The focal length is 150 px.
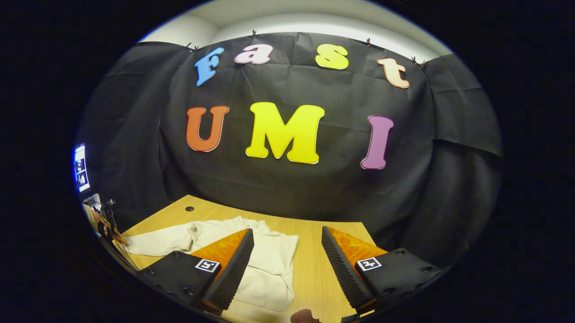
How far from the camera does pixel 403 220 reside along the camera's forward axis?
69.2 cm

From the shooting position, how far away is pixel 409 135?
0.604 m

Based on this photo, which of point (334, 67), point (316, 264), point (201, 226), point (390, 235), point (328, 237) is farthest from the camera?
point (390, 235)

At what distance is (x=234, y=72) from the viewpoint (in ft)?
2.101

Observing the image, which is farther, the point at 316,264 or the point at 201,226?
the point at 201,226

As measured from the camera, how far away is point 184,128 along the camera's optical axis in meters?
0.740

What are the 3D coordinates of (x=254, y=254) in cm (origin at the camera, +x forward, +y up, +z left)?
(41.5, -36.6, 12.5)

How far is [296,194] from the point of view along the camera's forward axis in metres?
0.755

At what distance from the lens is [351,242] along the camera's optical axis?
0.103 m

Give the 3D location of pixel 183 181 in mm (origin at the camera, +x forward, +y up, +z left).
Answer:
(846, -132, 773)

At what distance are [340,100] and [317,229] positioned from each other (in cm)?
76.2

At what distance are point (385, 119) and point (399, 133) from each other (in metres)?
0.127

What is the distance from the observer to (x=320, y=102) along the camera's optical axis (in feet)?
2.137

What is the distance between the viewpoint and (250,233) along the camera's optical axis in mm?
133

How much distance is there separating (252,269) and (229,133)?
2.365 feet

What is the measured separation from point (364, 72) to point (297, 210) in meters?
1.011

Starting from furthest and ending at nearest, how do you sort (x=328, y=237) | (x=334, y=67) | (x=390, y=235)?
(x=390, y=235) → (x=334, y=67) → (x=328, y=237)

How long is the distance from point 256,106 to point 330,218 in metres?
0.813

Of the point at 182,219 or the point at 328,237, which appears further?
the point at 182,219

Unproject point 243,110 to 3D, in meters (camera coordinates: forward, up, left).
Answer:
(0.686, 0.332, 0.239)

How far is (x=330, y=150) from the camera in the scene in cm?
69.2

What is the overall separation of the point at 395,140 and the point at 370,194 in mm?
379

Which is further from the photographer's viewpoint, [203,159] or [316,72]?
[203,159]
